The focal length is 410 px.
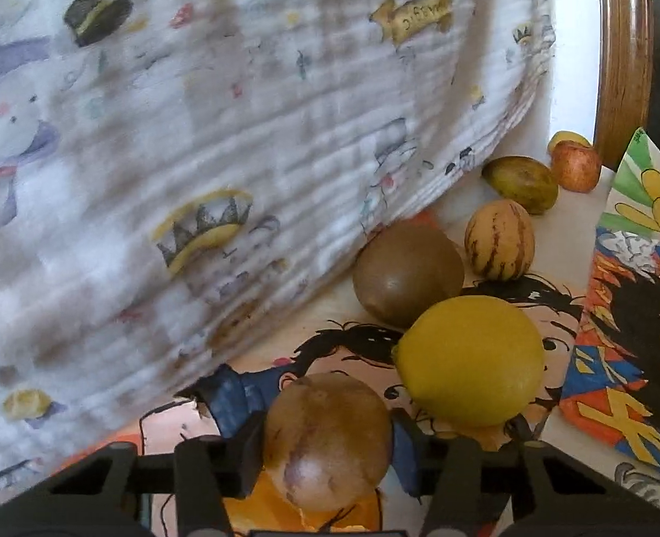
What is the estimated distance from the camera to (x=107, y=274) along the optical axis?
0.336 feet

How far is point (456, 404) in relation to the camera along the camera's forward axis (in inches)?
5.56

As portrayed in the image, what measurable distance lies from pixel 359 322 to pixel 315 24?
154 mm

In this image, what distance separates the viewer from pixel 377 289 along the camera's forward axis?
0.681 feet

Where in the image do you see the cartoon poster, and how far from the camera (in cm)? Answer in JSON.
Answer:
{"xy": [654, 357], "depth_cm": 18.4}

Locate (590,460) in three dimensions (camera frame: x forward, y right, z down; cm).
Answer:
(13.1, 11.0, 7.6)

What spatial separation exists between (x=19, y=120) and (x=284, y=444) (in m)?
0.121

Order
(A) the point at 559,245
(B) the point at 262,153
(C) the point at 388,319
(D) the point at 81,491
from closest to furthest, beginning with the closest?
(D) the point at 81,491 < (B) the point at 262,153 < (C) the point at 388,319 < (A) the point at 559,245

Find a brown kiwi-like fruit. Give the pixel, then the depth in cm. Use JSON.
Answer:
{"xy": [406, 275], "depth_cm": 20.7}

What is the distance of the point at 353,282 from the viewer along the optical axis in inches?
8.60

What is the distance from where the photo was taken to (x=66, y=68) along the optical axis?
3.07 inches

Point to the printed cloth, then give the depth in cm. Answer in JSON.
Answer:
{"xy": [213, 159], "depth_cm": 12.0}

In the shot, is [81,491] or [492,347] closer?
[81,491]

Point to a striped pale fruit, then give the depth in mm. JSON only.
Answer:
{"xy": [499, 240], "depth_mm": 243}

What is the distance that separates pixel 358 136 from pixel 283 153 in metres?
0.042

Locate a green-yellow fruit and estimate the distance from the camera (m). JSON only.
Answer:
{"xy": [521, 185], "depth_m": 0.341}

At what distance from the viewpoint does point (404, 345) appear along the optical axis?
0.512ft

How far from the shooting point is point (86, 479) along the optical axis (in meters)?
0.071

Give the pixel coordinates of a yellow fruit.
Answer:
[566,136]

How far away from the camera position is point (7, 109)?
2.79 inches

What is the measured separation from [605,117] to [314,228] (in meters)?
0.511

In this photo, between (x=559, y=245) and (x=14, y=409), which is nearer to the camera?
(x=14, y=409)

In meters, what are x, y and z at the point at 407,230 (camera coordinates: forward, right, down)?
(0.222, 0.043, -0.022)
